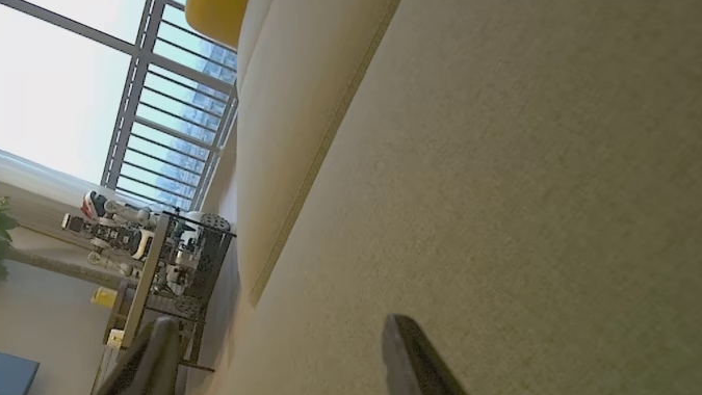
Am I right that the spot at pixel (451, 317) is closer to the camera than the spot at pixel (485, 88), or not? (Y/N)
Y.
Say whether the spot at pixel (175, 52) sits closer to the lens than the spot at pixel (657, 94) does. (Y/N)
N.
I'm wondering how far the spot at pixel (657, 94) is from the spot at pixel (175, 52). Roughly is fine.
Best guess: 14 ft.
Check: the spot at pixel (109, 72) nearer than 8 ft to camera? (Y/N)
N.
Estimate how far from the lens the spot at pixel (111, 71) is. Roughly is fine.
The camera is 13 ft from the spot at pixel (111, 71).
